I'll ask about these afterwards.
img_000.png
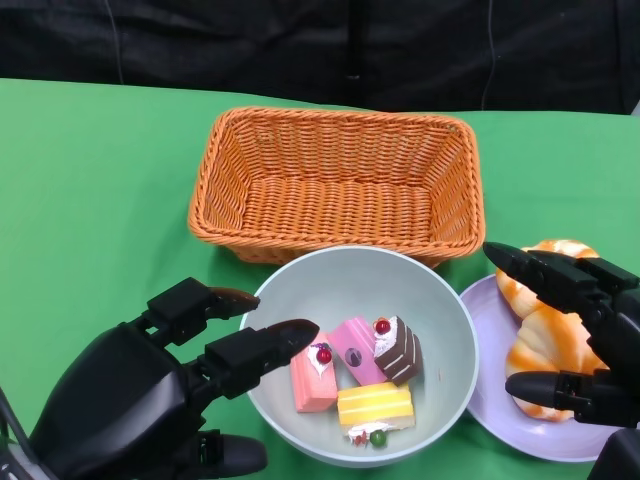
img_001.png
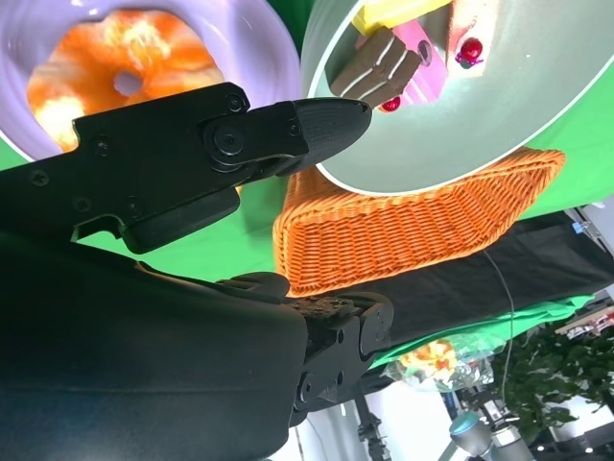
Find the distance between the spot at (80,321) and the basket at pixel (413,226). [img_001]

0.469 metres

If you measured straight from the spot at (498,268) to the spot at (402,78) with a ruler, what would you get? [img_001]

0.937 metres

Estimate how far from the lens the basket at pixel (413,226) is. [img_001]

0.487 metres

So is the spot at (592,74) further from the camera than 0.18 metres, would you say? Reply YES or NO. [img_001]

YES

